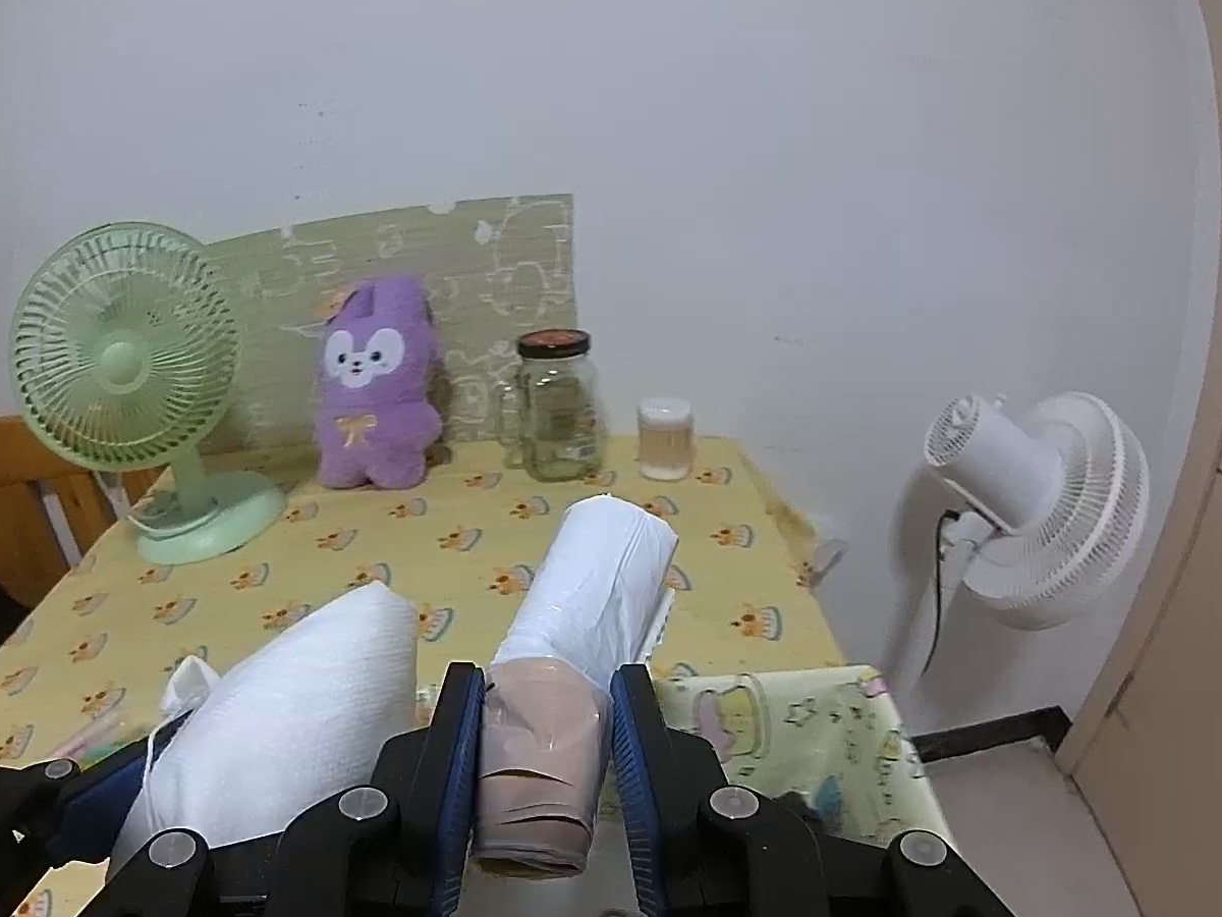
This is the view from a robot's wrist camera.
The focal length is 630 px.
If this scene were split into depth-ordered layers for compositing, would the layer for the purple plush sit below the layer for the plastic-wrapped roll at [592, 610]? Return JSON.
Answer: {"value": "yes"}
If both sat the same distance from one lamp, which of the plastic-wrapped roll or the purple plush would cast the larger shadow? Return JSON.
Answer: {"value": "the purple plush"}
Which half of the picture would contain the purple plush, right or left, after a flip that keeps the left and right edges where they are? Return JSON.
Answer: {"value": "left"}
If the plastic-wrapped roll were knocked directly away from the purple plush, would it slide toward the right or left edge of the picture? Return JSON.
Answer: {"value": "right"}
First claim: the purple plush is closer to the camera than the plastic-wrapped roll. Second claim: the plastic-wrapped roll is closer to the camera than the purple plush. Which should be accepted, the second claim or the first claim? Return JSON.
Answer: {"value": "the second claim"}
